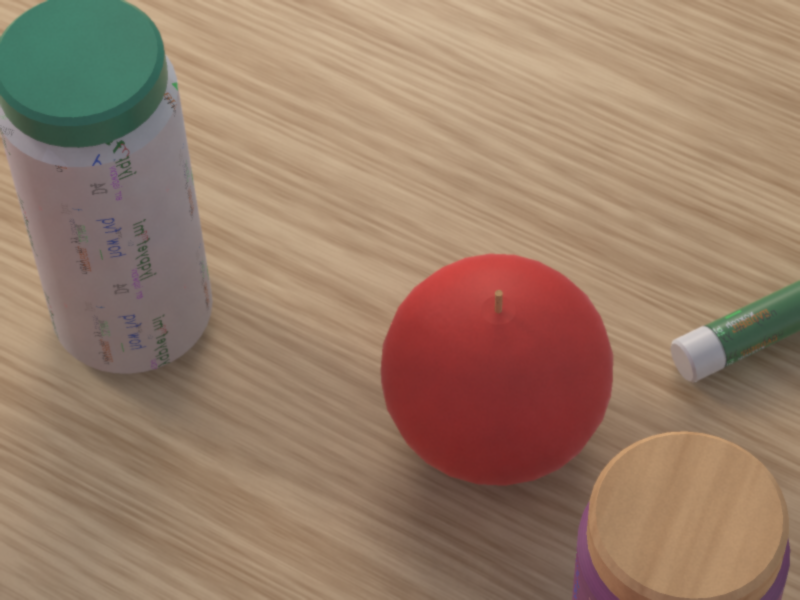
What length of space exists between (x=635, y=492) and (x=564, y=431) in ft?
0.357

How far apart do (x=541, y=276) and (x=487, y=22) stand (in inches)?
7.40

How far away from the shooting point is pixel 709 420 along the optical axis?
815 mm

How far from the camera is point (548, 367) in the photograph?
749mm

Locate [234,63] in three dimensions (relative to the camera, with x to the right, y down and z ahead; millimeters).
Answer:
(-67, -96, 914)

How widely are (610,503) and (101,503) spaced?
22.7 centimetres

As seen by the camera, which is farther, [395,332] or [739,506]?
[395,332]

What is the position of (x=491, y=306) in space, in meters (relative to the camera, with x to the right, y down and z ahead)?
(0.031, 0.002, 0.755)

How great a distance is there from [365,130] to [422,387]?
17.0cm

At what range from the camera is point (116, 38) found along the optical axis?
0.726 metres

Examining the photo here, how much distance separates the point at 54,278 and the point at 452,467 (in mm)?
154

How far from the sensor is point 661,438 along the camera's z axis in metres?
0.660

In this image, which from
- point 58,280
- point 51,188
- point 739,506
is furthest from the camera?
point 58,280

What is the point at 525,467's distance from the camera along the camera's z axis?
76.3 centimetres

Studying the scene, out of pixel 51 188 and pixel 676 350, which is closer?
pixel 51 188

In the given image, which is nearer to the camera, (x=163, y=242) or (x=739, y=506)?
(x=739, y=506)

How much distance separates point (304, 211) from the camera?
0.872m

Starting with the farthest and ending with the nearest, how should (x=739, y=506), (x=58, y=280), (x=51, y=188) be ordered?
(x=58, y=280), (x=51, y=188), (x=739, y=506)

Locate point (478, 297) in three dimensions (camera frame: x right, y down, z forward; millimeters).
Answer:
(26, -1, 758)

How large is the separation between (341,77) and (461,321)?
7.40 inches

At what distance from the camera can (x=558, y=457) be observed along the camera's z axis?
76.6 cm

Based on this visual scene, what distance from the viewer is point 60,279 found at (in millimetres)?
784

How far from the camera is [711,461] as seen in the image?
655 millimetres
